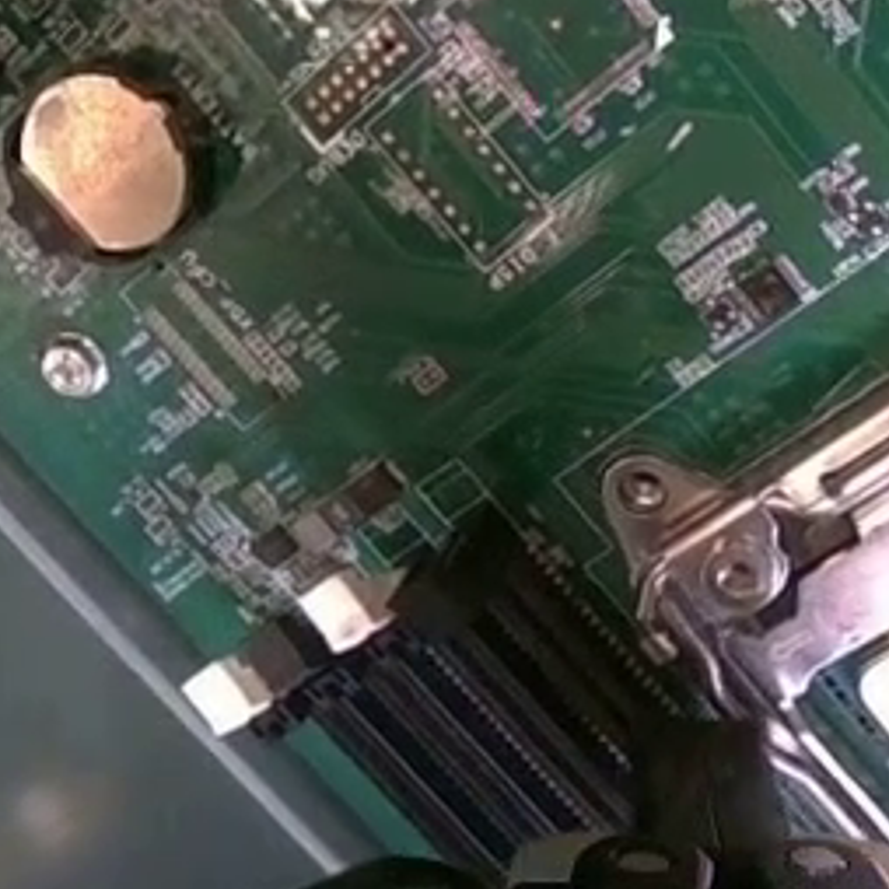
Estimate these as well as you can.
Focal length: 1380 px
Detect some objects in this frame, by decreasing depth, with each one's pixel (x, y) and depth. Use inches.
- black memory slot: [421, 789], 6.8 in
- black memory slot: [575, 785], 6.6 in
- black memory slot: [414, 691], 6.5 in
- black memory slot: [540, 656], 6.4 in
- black memory slot: [547, 621], 6.3 in

